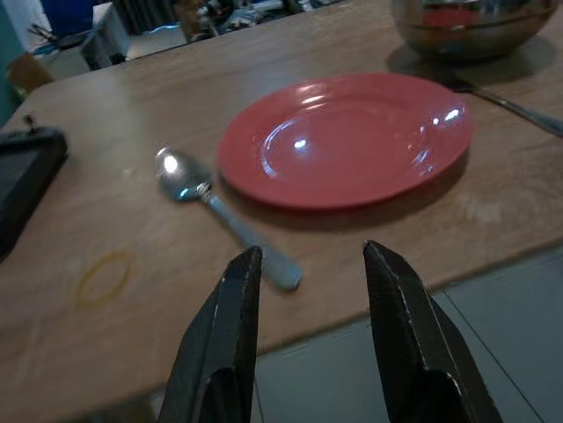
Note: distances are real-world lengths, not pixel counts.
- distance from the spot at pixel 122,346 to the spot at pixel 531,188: 25 centimeters
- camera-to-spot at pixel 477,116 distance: 28 centimeters
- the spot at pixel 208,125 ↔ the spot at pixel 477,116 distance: 24 centimeters
